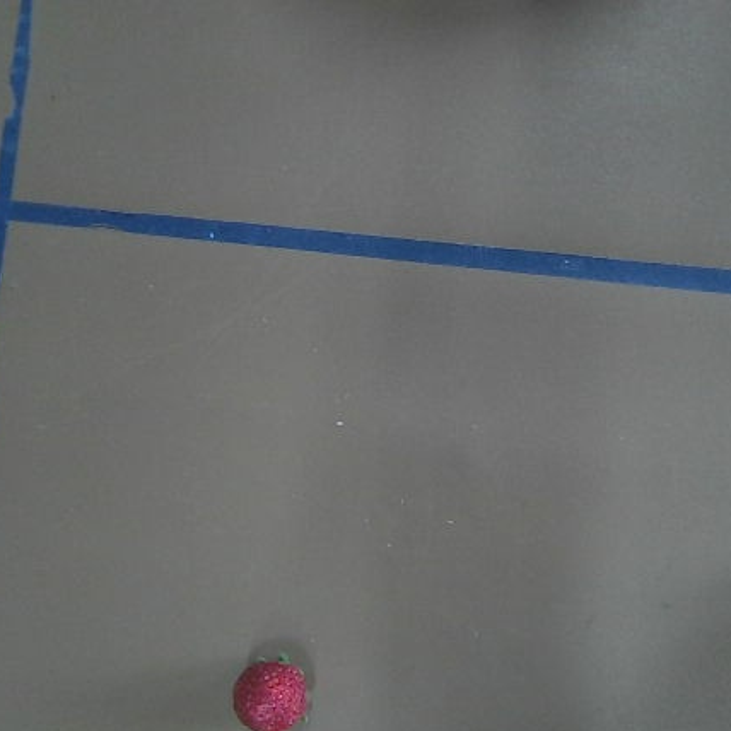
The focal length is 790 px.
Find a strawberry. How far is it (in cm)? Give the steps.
Pixel: (269, 690)
Edge pixels: (235, 702), (306, 692)
Span in pixels = √((306 − 235)² + (702 − 692)²) = 72 px
Physical span ≈ 3.0 cm
Depth = focal length × physical span / span in pixels = 790 × 3.0 / 72 = 32.9 cm
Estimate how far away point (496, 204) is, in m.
0.35
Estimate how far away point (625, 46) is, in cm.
34.1
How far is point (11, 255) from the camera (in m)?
0.39
